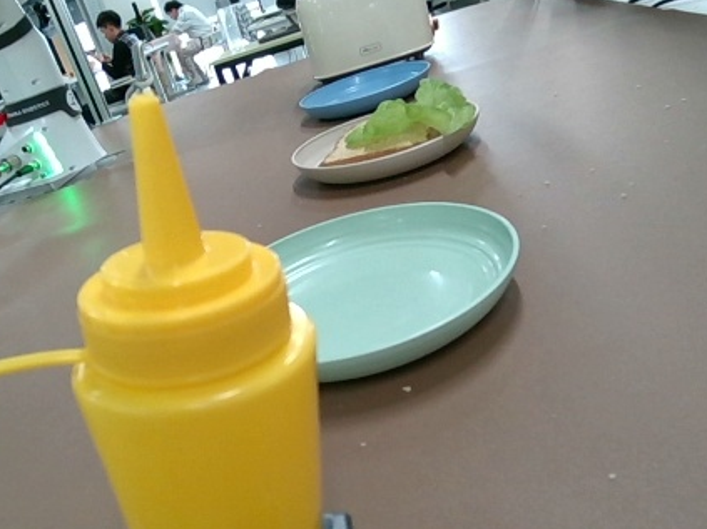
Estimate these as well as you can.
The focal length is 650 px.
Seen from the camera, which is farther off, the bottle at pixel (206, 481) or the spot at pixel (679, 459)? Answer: The spot at pixel (679, 459).
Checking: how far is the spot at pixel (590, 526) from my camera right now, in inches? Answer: I'd say 8.7 inches.
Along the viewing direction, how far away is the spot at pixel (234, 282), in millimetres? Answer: Looks like 92 millimetres.
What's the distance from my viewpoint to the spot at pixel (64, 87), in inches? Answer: 44.7 inches.
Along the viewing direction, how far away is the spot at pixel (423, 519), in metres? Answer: Close to 0.241 metres.
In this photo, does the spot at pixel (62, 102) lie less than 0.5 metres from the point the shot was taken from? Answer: nope
